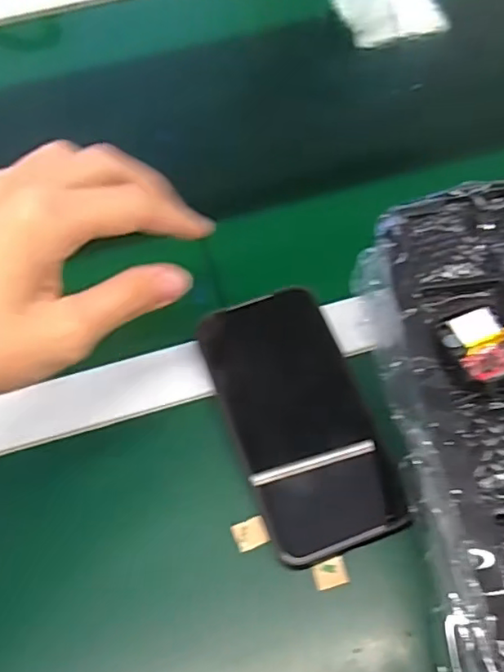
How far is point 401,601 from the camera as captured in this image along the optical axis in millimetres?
277

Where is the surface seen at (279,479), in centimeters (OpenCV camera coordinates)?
(1.5, 7.7, 30.3)

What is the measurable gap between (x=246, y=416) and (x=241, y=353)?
0.141 feet

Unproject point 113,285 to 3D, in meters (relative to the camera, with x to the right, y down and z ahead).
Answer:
(-0.062, -0.021, 0.282)

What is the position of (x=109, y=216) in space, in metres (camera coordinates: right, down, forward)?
(-0.061, -0.049, 0.273)

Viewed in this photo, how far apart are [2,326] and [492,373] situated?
0.202 m

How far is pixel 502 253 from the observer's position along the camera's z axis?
0.958ft

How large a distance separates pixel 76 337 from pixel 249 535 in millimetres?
134

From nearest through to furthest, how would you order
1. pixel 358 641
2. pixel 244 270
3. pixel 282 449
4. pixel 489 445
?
pixel 489 445, pixel 358 641, pixel 282 449, pixel 244 270

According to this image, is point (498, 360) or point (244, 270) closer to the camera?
point (498, 360)

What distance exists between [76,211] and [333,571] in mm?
207

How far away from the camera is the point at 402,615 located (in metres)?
0.274

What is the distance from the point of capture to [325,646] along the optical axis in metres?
0.276

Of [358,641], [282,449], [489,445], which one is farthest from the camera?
[282,449]

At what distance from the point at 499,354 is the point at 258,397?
137mm

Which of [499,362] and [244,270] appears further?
[244,270]

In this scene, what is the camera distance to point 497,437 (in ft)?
0.775

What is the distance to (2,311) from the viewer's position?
0.246m

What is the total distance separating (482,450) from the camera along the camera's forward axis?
23.4cm

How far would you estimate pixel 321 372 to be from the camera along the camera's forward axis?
0.346 m

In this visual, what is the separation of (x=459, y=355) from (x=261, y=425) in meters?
0.118

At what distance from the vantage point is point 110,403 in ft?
1.164
